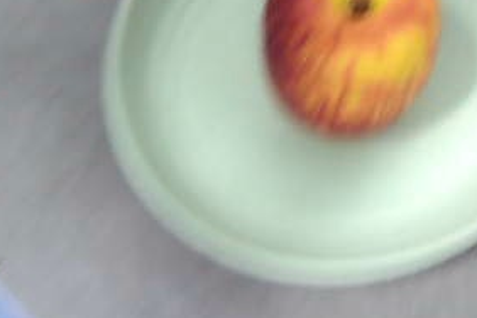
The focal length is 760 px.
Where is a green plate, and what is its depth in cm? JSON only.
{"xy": [190, 158], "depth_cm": 34.9}
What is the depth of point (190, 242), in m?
0.338
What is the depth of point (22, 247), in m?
0.353
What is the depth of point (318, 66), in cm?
27.9
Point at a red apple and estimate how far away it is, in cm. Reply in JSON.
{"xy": [350, 31], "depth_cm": 27.3}
